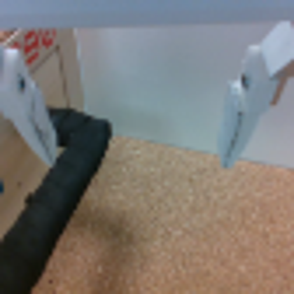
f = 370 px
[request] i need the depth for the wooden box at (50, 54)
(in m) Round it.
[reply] About 0.35m.
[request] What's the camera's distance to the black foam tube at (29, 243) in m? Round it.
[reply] About 0.22m.
